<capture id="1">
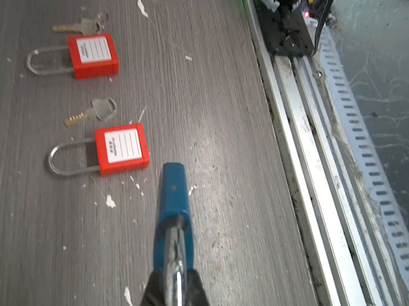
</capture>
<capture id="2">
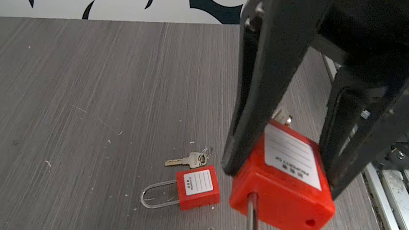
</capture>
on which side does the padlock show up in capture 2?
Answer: Right.
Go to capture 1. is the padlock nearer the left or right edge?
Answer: Left.
